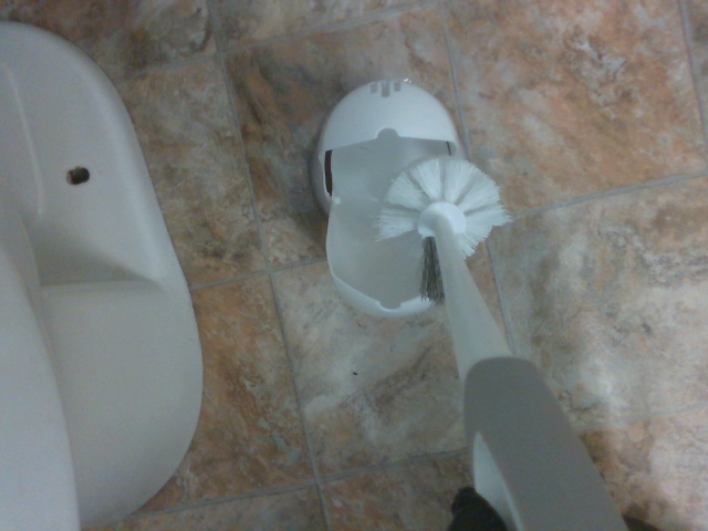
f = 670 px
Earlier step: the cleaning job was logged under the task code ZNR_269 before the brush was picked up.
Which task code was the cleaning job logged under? The cleaning job was logged under the task code ZNR_269.
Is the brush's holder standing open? Yes, the holder is open.
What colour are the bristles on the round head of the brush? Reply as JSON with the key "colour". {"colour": "white"}
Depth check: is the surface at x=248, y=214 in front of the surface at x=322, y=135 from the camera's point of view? No
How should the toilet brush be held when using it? By the handle, keeping clear of the bristles.
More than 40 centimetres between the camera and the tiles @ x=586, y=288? Yes
